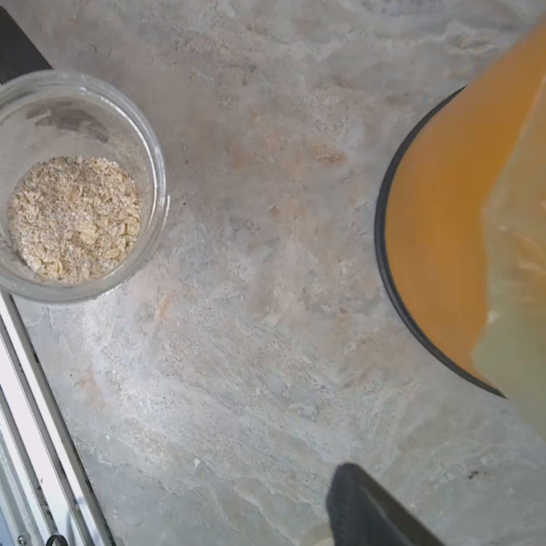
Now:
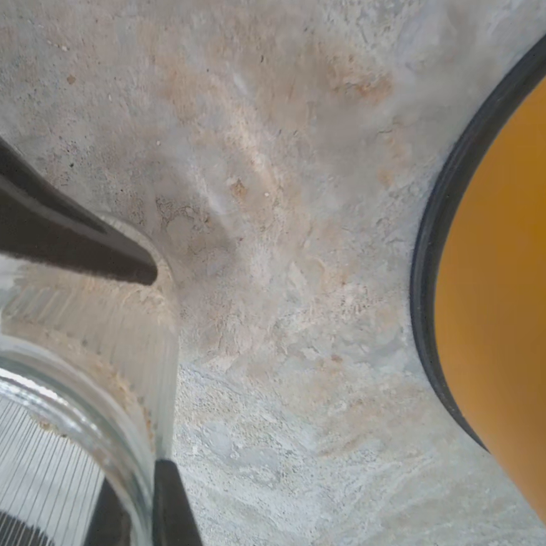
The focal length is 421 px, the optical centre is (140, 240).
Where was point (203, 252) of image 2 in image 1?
[256, 248]
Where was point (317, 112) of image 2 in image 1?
[311, 170]
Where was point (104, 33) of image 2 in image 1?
[205, 141]
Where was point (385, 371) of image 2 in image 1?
[375, 317]
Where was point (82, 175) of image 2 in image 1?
[190, 208]
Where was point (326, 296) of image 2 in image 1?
[331, 270]
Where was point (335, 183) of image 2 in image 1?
[325, 204]
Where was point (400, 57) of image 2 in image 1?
[347, 144]
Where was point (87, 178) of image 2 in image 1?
[192, 210]
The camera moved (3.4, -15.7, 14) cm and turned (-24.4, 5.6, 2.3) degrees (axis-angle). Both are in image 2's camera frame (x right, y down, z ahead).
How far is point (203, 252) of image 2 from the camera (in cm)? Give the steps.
Match in image 1: (256, 248)
Lens distortion: small
Without the rotation = (256, 248) rotated by (24.4, -5.6, -2.3) degrees = (217, 56)
Shift in y = 56 - 252 = -196 px
Pixels from centre = 56 - 240 = -184 px
Depth = (focal length · move down - pixels from centre · move ahead) / shift = (421 · (-15.7) - (-184) · 14) / (-196) = (-6609.7 - (-2576)) / (-196) = -4033.7 / (-196) = 20.6 cm
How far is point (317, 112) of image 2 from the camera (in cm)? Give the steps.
Match in image 1: (311, 170)
Lens distortion: small, but non-square pixels can throw off triangulation
Estimated depth ≈ 17.6 cm
